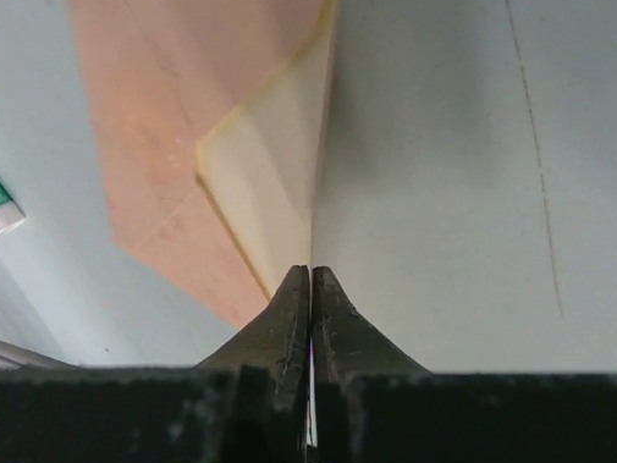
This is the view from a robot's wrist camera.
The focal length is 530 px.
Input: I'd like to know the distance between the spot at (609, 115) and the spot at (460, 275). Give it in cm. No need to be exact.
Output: 6 cm
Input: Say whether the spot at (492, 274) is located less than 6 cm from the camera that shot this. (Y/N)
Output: N
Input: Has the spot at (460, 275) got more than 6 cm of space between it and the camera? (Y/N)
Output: Y
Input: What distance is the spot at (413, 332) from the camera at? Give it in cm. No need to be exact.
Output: 17 cm
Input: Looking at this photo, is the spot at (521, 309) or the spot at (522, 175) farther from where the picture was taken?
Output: the spot at (521, 309)
